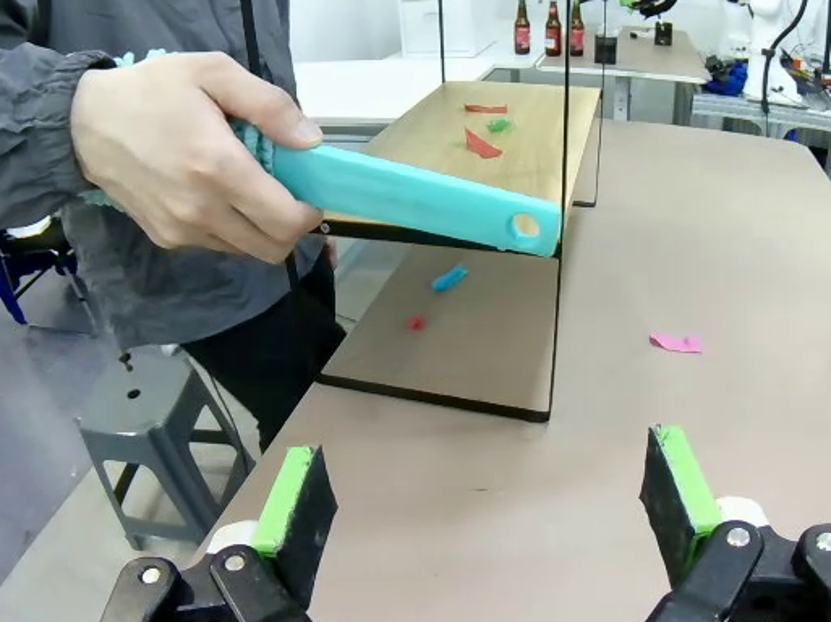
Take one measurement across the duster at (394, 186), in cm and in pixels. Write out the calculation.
Real span ≈ 2.8 cm
Edges: (385, 223), (400, 163)
Span in pixels = sqrt((400 - 385)^2 + (223 - 163)^2) = 62 px
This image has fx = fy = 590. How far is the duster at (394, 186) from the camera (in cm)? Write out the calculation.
Distance = focal length * real span / span in pixels = 590 * 2.8 / 62 = 26.6 cm
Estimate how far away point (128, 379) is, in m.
1.140
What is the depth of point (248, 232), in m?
0.267
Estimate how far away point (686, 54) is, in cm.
210.4
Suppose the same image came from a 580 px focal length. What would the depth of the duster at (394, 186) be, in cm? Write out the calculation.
Distance = focal length * real span / span in pixels = 580 * 2.8 / 62 = 26.2 cm
